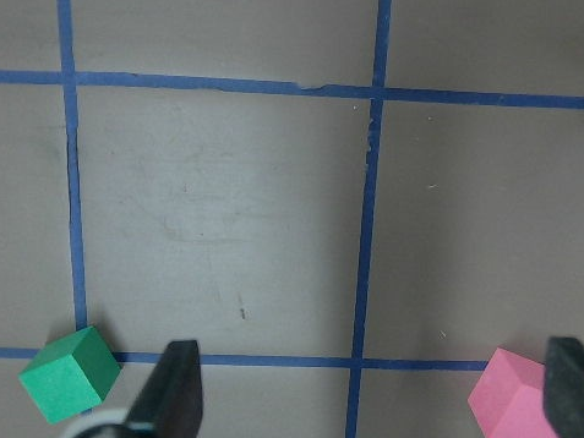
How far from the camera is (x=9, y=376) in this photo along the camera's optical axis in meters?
0.512

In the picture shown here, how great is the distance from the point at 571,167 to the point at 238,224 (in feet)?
0.915

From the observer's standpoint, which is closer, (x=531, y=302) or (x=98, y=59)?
(x=98, y=59)

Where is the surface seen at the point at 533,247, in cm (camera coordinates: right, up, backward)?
(20.6, -2.5, -47.7)

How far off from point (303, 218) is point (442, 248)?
0.121m

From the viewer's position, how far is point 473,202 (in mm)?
468

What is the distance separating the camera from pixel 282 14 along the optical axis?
43.1 cm

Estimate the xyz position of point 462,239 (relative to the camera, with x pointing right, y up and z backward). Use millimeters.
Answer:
(144, -17, -476)

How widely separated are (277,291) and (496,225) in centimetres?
19.3

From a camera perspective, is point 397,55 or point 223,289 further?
point 223,289

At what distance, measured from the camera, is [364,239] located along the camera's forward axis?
477mm

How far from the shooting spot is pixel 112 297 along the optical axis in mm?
492

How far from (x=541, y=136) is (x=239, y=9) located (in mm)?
259

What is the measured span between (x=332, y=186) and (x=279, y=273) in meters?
0.086

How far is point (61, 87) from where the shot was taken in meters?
0.448

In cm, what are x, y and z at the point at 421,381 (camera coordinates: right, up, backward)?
(11.7, -14.6, -51.1)

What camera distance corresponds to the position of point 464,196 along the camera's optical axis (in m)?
0.466

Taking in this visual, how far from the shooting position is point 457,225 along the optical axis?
473 mm

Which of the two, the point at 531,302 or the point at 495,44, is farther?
the point at 531,302

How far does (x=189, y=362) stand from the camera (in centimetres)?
13.5

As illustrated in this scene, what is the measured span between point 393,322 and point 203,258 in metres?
0.172
